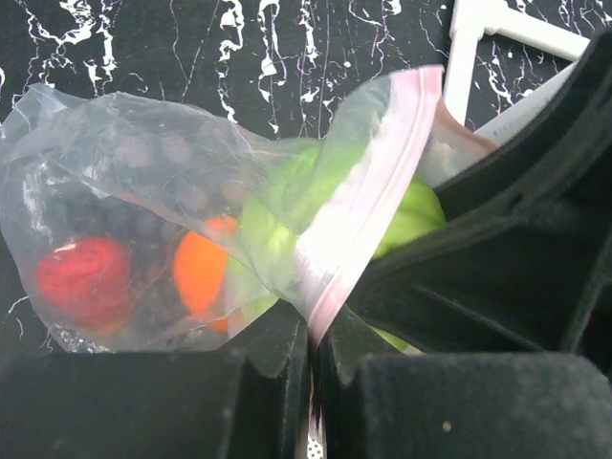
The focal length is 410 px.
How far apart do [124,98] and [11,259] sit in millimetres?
166

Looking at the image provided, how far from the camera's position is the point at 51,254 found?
0.352 metres

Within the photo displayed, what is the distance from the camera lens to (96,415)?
3.1cm

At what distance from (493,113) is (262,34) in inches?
9.95

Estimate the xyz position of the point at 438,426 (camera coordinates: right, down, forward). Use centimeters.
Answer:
(1.0, 1.4, 3.0)

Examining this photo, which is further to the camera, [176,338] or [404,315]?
[176,338]

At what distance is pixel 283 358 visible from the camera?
0.074 m

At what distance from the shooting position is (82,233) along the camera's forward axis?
361mm

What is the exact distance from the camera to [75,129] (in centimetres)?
36.5

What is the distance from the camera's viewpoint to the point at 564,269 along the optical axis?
0.109 meters

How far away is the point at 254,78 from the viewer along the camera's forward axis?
39.9 centimetres

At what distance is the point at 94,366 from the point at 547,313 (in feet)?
0.401

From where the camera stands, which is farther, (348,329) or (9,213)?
(9,213)

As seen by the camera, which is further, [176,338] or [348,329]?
[176,338]

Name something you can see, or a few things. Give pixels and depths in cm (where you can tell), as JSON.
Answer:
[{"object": "green cabbage", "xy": [409, 215], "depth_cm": 14.9}, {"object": "clear zip-top bag", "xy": [113, 163]}, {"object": "pinkish zipper", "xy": [382, 183]}]

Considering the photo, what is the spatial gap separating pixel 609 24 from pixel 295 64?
1.268 feet

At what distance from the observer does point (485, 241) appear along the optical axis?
11.9 centimetres

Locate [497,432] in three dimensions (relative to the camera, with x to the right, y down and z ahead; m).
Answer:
(0.014, 0.015, 0.029)
